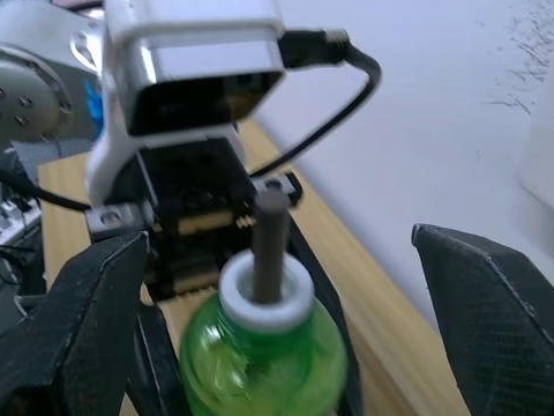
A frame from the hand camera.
true distance the point at (545, 51) to the point at (225, 101)	0.180m
front-most of the point at (517, 128), the point at (545, 133)	the point at (545, 133)
estimated depth of the point at (196, 131)	0.156m
depth reading for the point at (509, 30)	0.238m
